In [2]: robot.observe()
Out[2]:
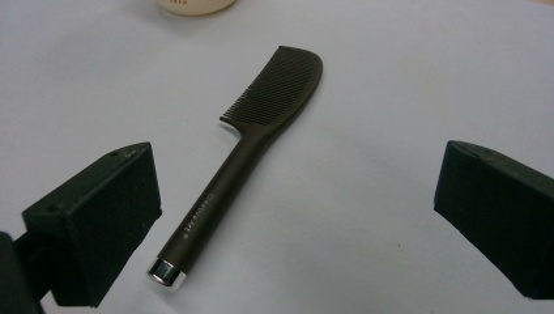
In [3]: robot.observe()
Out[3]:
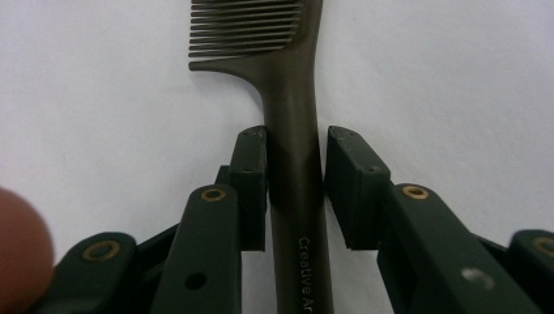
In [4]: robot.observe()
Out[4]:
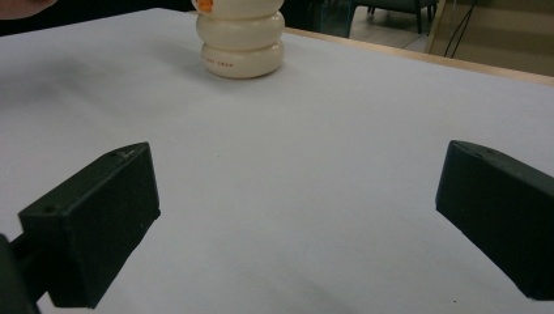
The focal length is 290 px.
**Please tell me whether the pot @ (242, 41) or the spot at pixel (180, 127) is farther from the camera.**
pot @ (242, 41)

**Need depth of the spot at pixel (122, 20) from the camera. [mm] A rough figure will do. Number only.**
568

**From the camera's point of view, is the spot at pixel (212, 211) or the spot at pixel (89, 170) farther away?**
spot at pixel (212, 211)

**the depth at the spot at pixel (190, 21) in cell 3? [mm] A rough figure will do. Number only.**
108

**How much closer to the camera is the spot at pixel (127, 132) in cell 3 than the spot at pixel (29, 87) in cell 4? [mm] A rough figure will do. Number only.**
211

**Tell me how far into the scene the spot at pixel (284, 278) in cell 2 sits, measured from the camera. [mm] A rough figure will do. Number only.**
157

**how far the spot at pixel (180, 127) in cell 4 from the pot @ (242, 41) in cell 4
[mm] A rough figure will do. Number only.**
118

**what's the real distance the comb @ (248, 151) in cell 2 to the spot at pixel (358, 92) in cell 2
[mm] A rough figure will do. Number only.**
108

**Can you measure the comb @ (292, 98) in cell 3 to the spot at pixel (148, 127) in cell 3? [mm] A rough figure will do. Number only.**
59

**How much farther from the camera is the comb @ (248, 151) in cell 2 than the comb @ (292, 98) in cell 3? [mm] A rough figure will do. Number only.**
97

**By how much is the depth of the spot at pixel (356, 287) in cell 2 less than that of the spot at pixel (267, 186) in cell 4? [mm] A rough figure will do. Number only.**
42

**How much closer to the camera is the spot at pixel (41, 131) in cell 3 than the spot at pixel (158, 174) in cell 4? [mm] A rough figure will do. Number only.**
92

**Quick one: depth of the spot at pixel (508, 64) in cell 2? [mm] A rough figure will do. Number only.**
244

